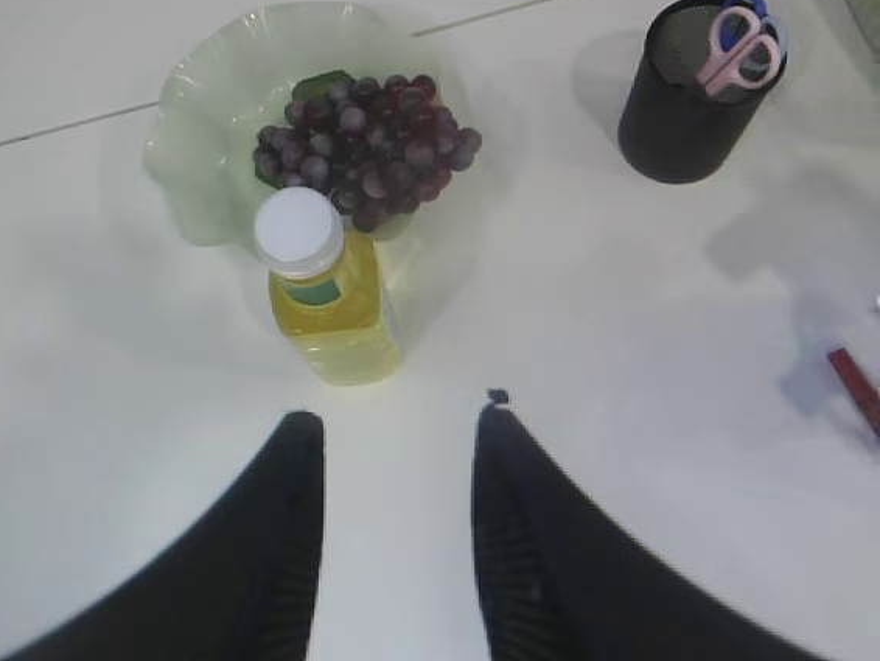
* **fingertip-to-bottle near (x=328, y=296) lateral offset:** Left: 0.032 meters.
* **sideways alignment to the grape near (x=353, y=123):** Left: 0.025 meters.
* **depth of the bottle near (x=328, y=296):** 0.389 meters.
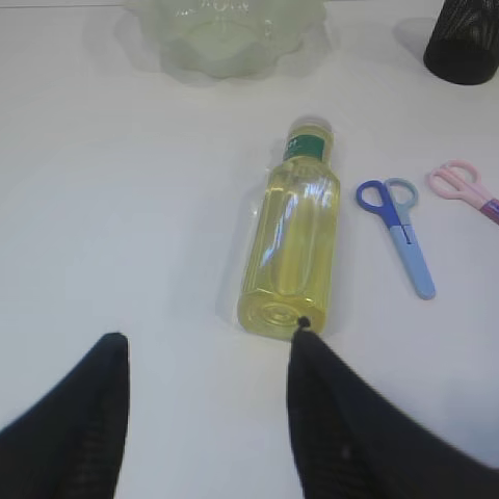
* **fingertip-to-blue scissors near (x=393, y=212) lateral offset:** Right: 0.164 meters.
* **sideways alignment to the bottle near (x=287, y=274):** Right: 0.057 meters.
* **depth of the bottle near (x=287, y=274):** 0.354 meters.
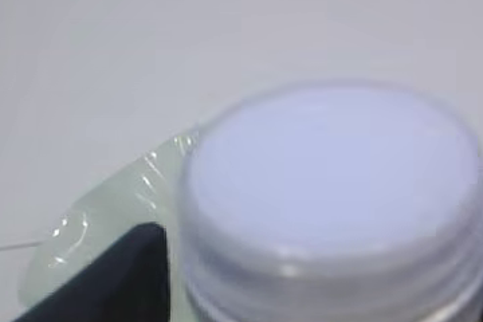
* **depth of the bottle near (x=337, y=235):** 0.073 meters.
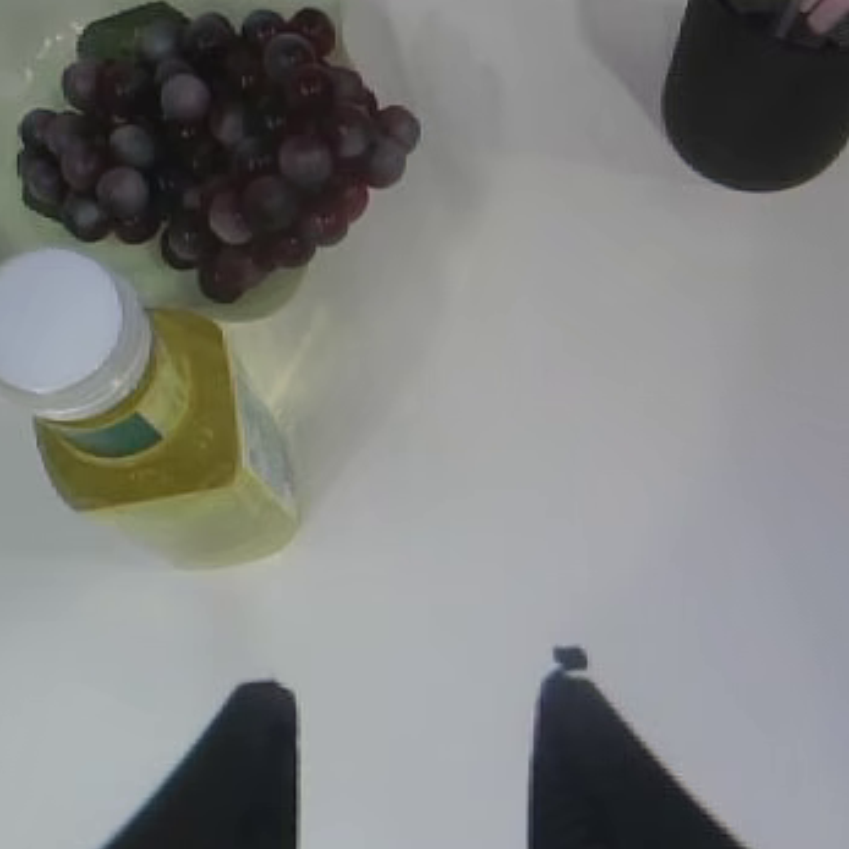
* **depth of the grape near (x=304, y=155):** 0.412 meters.
